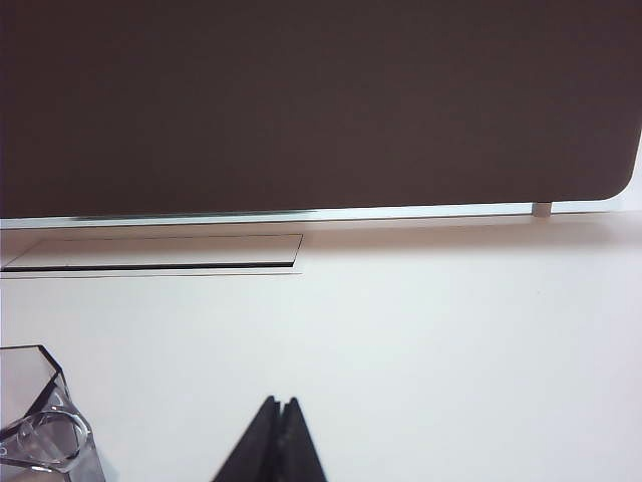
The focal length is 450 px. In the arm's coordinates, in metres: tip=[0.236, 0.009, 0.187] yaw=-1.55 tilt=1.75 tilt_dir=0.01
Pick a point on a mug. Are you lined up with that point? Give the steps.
Mug: pixel (40, 427)
Where the gripper would land if lowered vertically: below the image
Error right in the image: about -0.123 m
Error up in the image: about 0.080 m
Image right, in the arm's axes = (cos(yaw), sin(yaw)) = (cos(-1.55), sin(-1.55)) = (0.021, -1.000)
Image up, in the arm's axes = (-sin(yaw), cos(yaw)) = (1.000, 0.021)
Move = error right * image right + error up * image up = -0.123 * (0.021, -1.000) + 0.080 * (1.000, 0.021) = (0.077, 0.125) m
Goal = tip + move = (0.236, 0.009) + (0.077, 0.125) = (0.313, 0.134) m
Length of the move = sqrt(0.077^2 + 0.125^2) = 0.147 m
Lined up (within 0.02 m)? 0.147 >= 0.02, so no
